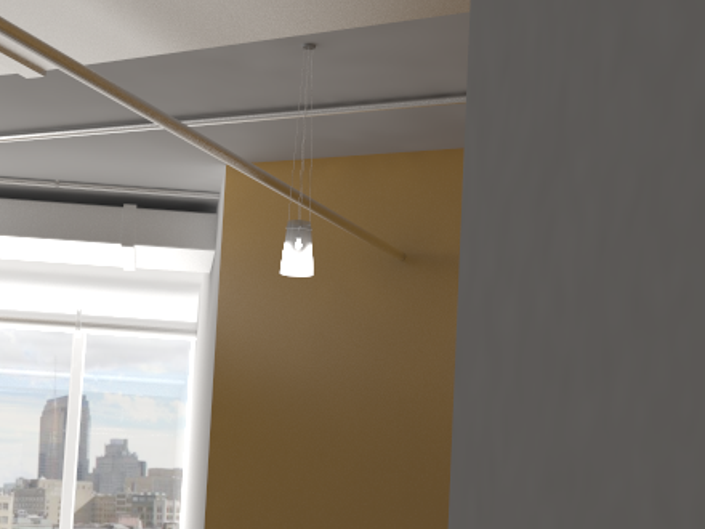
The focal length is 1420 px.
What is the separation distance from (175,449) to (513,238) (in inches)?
647

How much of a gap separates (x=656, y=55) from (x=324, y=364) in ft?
27.7

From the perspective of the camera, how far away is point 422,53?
7701 millimetres

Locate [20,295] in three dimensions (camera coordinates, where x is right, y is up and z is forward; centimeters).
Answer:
(-386, -36, 1631)

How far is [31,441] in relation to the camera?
1741 centimetres

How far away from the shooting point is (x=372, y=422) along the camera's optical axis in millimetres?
9317

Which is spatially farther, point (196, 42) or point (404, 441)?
point (404, 441)

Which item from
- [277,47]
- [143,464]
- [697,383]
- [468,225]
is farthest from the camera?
[143,464]

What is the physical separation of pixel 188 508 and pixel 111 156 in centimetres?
519

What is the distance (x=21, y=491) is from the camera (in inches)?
680

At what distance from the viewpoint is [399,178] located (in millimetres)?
9587

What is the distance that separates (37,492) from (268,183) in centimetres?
1085

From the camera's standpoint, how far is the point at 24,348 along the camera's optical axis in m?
17.6

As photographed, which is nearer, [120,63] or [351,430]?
[120,63]

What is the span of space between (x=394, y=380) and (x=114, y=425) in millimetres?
8994

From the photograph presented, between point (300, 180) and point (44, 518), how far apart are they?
29.5 feet

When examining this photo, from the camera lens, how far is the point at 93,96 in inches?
341

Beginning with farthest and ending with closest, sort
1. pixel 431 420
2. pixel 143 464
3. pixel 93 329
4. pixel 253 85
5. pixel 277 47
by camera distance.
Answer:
pixel 143 464, pixel 93 329, pixel 431 420, pixel 253 85, pixel 277 47

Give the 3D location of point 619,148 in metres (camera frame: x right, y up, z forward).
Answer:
(0.22, 0.10, 1.22)

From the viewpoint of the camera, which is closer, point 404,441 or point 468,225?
point 468,225

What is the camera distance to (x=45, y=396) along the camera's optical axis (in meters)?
17.5

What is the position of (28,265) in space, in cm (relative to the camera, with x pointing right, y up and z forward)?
(-331, 0, 1435)

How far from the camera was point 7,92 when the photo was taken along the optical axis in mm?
8631
